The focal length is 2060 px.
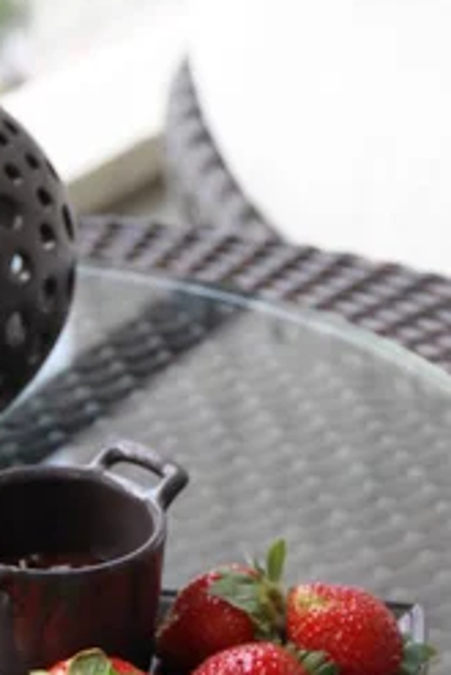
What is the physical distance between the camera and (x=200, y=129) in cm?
155

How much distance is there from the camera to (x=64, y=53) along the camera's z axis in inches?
112

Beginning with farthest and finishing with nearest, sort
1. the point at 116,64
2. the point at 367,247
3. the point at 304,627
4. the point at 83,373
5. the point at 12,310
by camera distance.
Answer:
the point at 116,64 → the point at 367,247 → the point at 83,373 → the point at 12,310 → the point at 304,627

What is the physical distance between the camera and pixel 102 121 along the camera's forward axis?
8.00ft

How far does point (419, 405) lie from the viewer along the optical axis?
110 cm

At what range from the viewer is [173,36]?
8.86 feet

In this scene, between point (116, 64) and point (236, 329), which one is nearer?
point (236, 329)

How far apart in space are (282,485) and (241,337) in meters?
0.16

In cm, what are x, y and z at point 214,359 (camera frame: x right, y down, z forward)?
(-1, 1, 113)

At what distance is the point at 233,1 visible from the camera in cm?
161

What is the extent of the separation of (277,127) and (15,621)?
83 centimetres

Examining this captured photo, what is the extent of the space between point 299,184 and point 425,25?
0.15 metres

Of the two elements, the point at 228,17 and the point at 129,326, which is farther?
the point at 228,17

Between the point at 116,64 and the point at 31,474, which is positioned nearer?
the point at 31,474

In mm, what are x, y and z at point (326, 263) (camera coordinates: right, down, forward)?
(62, -45, 1256)

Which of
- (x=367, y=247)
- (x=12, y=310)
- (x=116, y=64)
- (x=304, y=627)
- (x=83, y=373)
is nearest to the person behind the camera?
(x=304, y=627)

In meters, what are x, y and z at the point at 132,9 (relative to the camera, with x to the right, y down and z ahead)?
(-0.13, -0.47, 2.92)

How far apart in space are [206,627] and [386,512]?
0.22 meters

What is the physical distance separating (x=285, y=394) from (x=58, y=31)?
2127 mm

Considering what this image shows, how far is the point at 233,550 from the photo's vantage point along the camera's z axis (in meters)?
0.95

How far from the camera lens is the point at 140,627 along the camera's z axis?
78 cm

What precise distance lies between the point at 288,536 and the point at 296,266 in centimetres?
32

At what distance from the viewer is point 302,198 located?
152 centimetres
